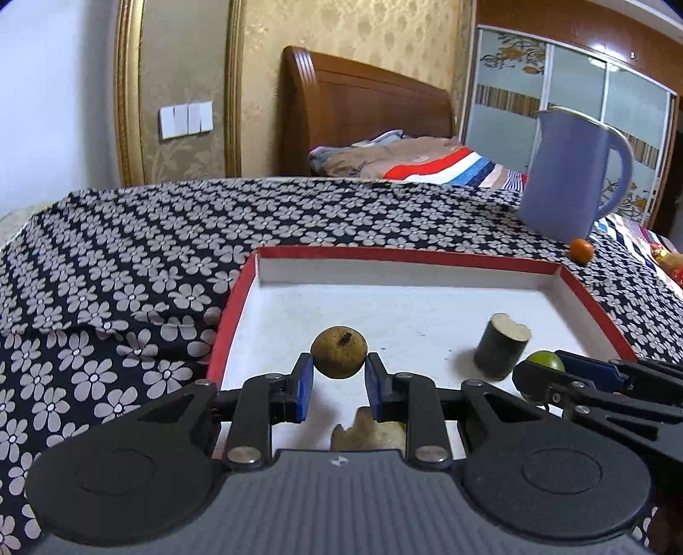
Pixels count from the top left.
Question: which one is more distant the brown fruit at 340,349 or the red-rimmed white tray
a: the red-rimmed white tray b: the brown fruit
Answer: a: the red-rimmed white tray

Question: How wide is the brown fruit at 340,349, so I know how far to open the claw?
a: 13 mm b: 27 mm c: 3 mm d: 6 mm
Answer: b: 27 mm

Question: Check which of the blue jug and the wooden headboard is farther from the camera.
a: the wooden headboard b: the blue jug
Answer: a: the wooden headboard

